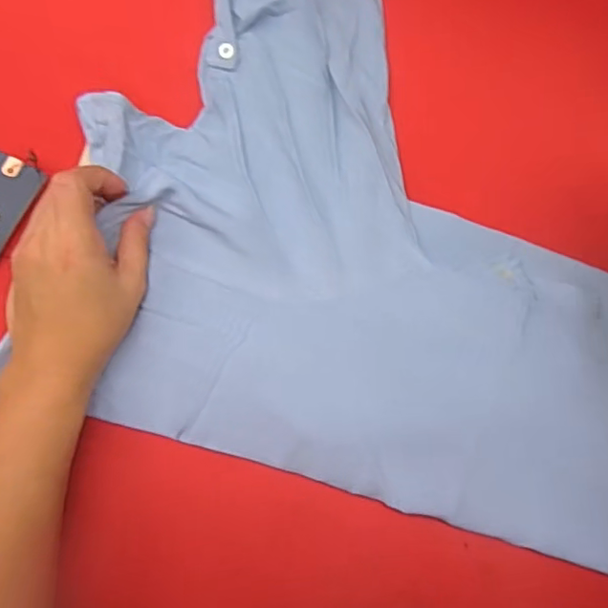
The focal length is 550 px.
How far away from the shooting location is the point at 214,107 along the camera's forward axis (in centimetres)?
40.4

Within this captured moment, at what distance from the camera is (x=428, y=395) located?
0.373 m

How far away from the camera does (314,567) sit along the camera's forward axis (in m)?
0.395

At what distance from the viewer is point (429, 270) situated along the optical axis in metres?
0.382

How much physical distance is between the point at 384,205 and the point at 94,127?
202 millimetres

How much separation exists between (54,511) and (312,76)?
0.321 meters

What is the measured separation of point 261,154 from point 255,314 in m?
0.113

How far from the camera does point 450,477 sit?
365mm

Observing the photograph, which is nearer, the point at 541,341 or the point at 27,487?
the point at 27,487

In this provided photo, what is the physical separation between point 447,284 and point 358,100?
0.149 metres

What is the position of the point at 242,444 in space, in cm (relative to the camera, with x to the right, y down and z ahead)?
(-3.7, 9.2, 37.7)

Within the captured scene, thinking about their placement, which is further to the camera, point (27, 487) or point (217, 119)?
point (217, 119)

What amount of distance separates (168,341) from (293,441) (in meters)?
0.104

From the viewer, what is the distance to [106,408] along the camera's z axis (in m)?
0.384

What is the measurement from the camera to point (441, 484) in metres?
0.366

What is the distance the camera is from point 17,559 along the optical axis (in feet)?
1.032

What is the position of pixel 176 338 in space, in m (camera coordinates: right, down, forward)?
(-0.079, 0.022, 0.378)

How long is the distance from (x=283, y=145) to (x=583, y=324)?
254mm

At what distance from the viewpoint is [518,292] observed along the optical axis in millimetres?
383

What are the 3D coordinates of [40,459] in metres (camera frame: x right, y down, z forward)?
(-0.142, 0.086, 0.336)
